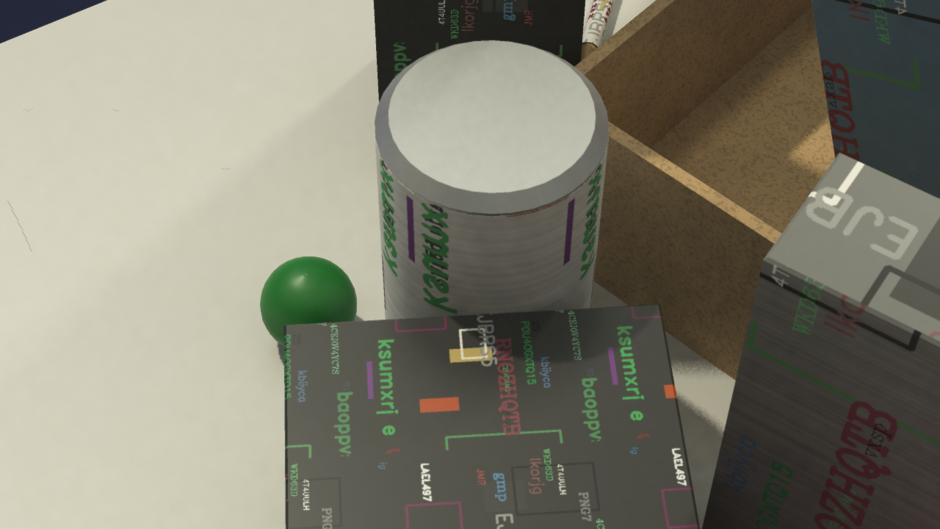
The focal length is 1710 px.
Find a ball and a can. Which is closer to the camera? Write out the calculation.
Ball: at (306, 295), depth ≈ 55.3 cm
Can: at (489, 182), depth ≈ 46.2 cm
Comparison: 46.2 < 55.3
Closer: can
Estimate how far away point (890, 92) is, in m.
0.512
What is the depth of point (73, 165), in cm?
62.7
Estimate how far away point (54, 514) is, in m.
0.538
